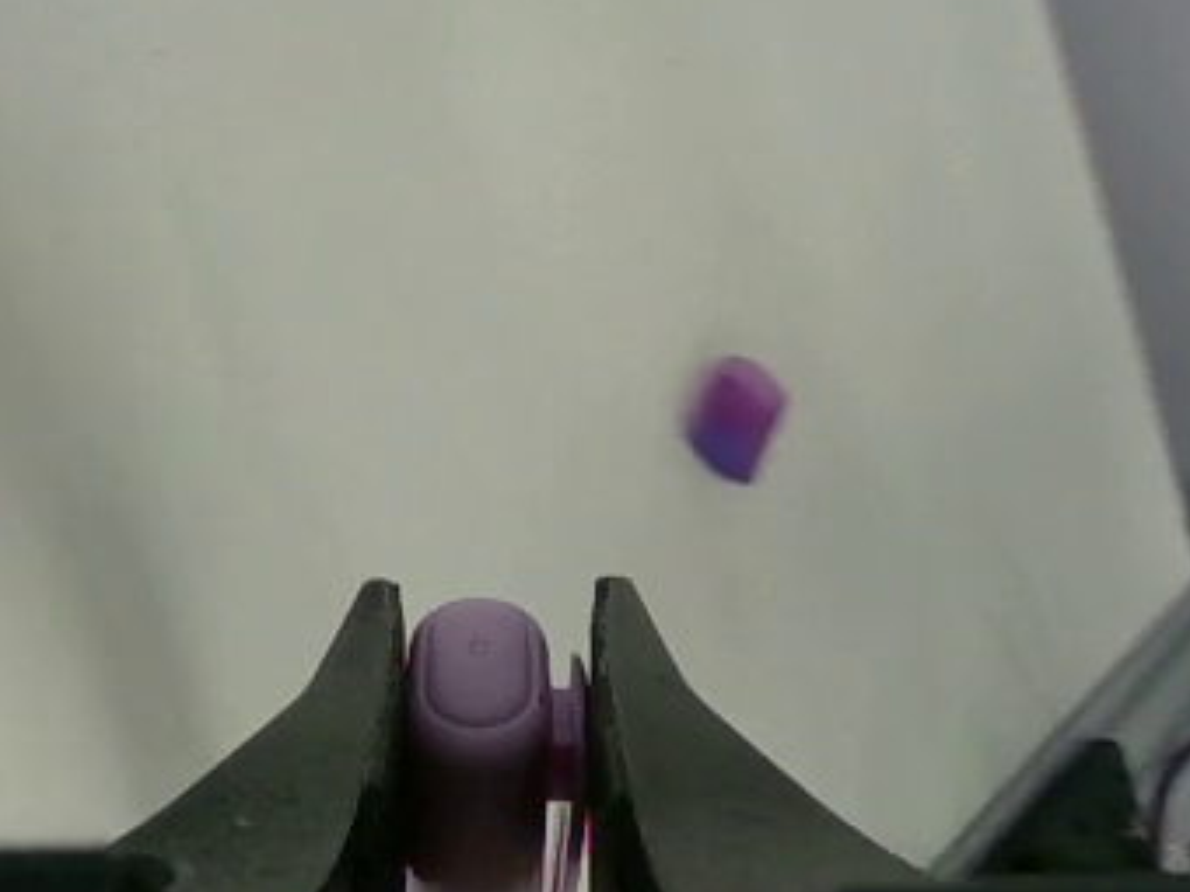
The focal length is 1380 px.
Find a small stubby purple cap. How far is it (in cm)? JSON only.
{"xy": [733, 414], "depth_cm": 41.3}
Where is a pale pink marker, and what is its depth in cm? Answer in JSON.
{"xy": [491, 739], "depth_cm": 12.5}
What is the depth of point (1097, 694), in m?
0.57
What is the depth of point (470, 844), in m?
0.13
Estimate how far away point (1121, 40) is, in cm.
65.6
